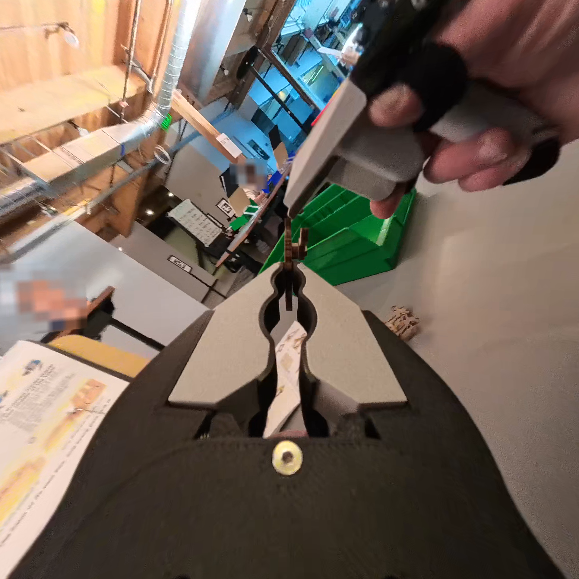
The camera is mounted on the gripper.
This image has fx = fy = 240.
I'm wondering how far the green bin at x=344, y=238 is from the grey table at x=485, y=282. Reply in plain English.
distance from the grey table at x=485, y=282 to the green bin at x=344, y=238 is roughly 16.0cm

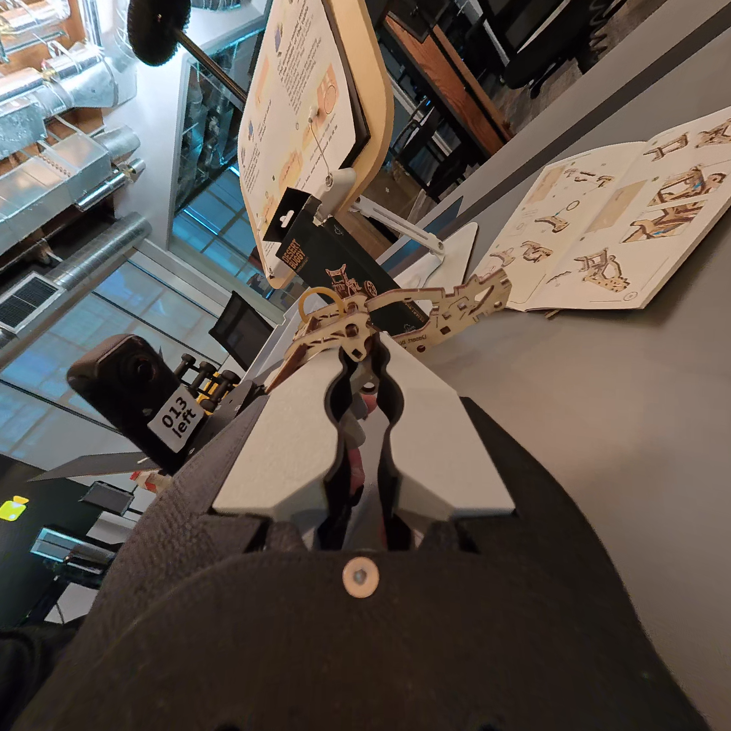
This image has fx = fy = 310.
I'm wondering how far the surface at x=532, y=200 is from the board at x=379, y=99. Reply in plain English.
distance from the board at x=379, y=99 to the surface at x=532, y=200 is roughly 17.0cm

